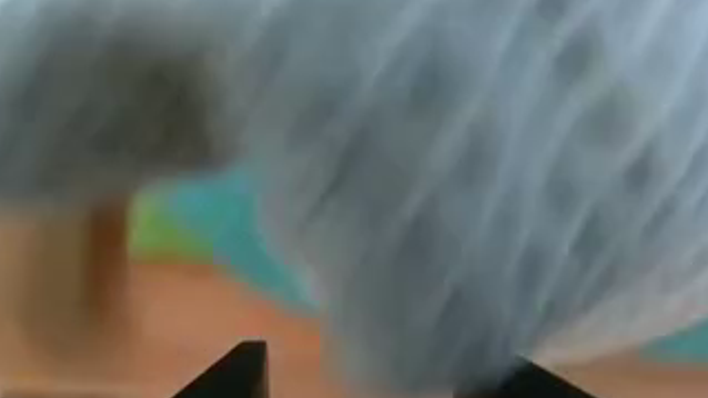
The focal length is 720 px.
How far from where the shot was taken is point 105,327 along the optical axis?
0.196 meters

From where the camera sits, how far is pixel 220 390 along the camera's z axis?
0.272ft

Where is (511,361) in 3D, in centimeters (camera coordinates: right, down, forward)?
(1.8, 1.9, 8.4)

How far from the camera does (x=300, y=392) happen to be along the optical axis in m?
0.193

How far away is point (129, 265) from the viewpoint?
0.199m

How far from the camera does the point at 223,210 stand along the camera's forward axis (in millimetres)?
184

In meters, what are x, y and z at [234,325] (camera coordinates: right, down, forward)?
(-0.033, 0.035, 0.195)

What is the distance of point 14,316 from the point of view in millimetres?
171

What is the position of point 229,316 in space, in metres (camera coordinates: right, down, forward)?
(-0.035, 0.033, 0.195)

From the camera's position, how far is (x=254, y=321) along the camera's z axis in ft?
0.639

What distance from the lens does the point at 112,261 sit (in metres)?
0.200

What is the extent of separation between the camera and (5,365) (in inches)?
5.61
